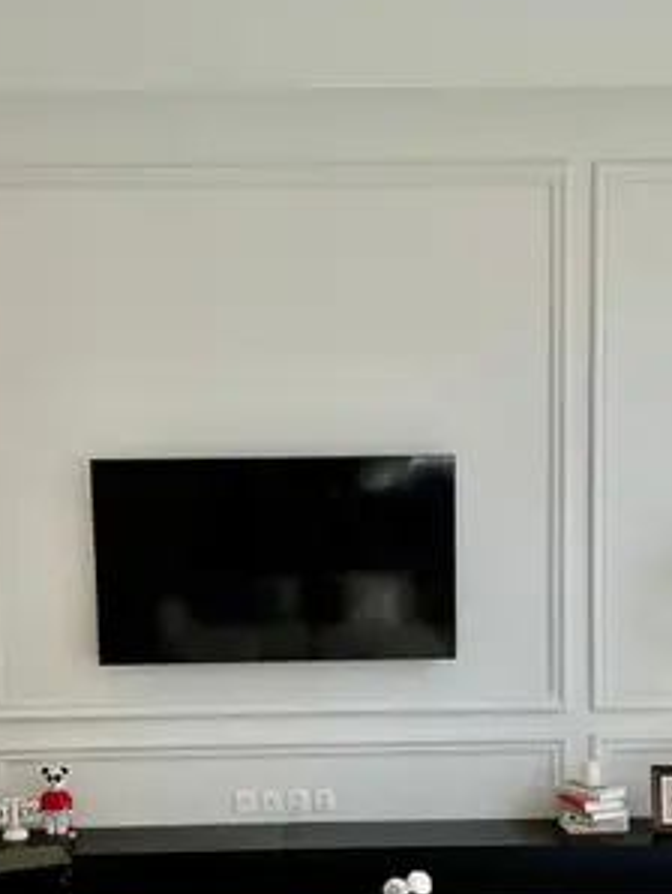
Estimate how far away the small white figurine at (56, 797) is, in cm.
512.5
